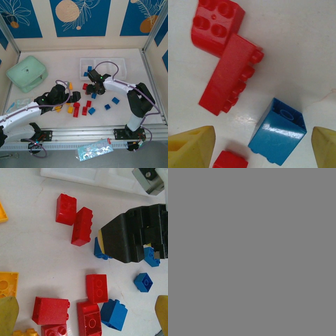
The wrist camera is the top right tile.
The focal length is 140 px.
farthest of point (x=324, y=131) and point (x=294, y=98) ... Point (x=294, y=98)
farthest of the blue brick near (x=278, y=134) and point (x=250, y=93) ... Point (x=250, y=93)
farthest of point (x=316, y=82) and point (x=175, y=142) ... Point (x=316, y=82)
farthest of point (x=304, y=72) and point (x=313, y=140) ... Point (x=304, y=72)
straight-line distance the blue brick near (x=278, y=134) to point (x=304, y=72) ... 5.8 cm
